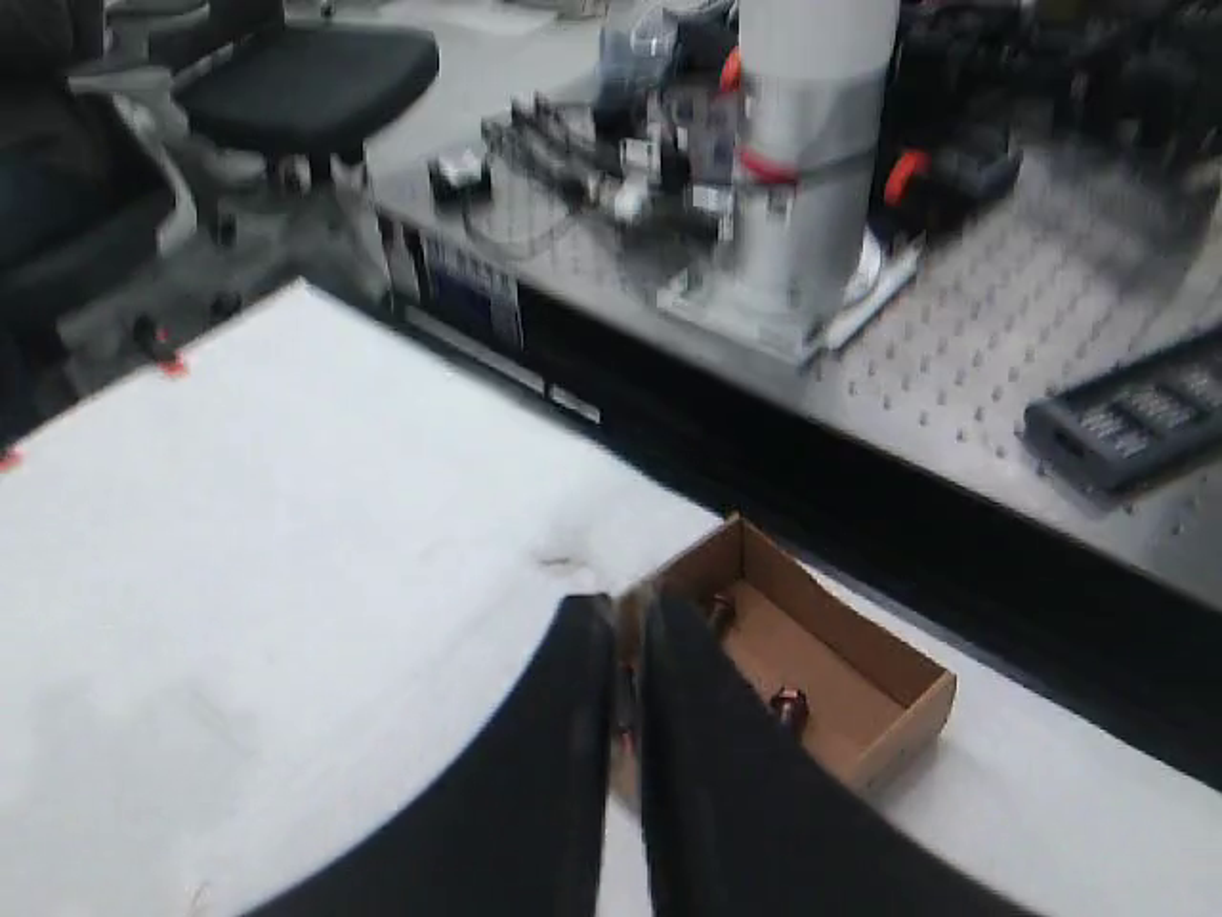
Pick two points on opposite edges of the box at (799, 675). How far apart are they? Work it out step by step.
Actual size ≈ 16.9 cm
Edge pixels: (659, 572), (909, 757)
Size in pixels = √((909 - 659)² + (757 - 572)²) = 311 px
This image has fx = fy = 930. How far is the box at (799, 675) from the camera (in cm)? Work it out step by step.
Distance from the camera = focal length × actual size / size in pixels = 930 × 16.9 / 311 = 50.5 cm
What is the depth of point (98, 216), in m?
1.80
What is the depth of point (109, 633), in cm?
59.3
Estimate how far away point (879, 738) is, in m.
0.48
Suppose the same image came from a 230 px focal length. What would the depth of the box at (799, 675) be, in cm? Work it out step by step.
Distance from the camera = focal length × actual size / size in pixels = 230 × 16.9 / 311 = 12.5 cm
